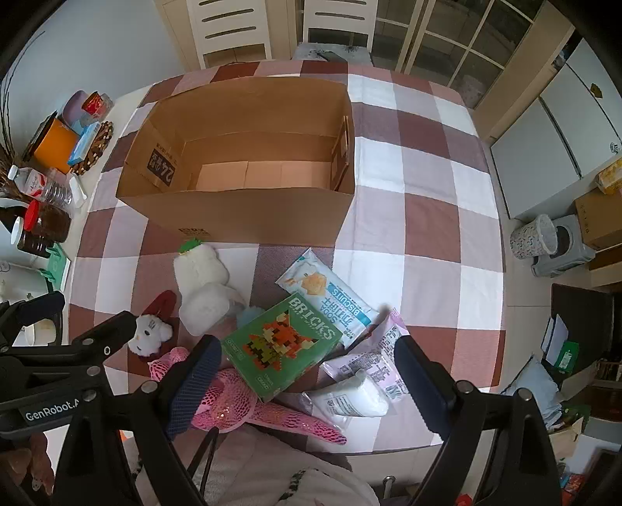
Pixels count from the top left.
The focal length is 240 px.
Input: I want to know how far the cardboard box near x=248, y=218 is from the table near x=427, y=241. In cm, please.
Output: 26.5
Input: I want to know how far pixel x=203, y=145 is from pixel x=352, y=359. In cm, please.
Output: 36.9
Input: I want to know how far pixel x=338, y=419 is from pixel x=421, y=225. In cm, please.
Output: 31.7
Input: I want to know how far pixel x=174, y=134 is from pixel x=367, y=350. In cm, please.
Output: 38.6
Input: how much further is pixel x=367, y=350 than the cardboard box near x=248, y=218 from the cam
In cm, please.
Output: 4.1
Input: checking depth order, pixel x=174, y=134 or pixel x=203, y=145 nearer the camera?
Output: pixel x=174, y=134
Input: closest to cam between pixel x=352, y=359 and the table near x=427, y=241?
Output: pixel x=352, y=359
